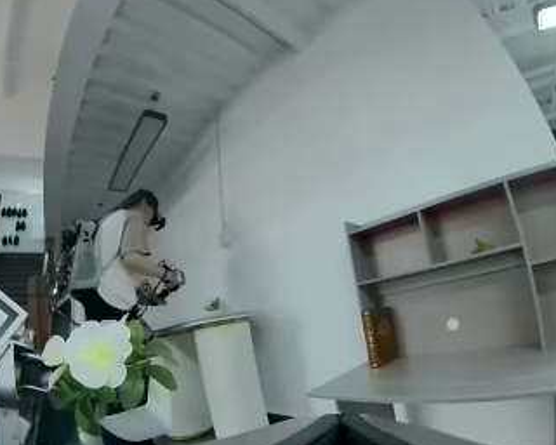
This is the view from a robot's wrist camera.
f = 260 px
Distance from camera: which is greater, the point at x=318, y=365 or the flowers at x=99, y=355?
the point at x=318, y=365
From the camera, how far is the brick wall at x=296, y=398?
can't see any brick wall
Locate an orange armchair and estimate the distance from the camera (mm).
orange armchair not found
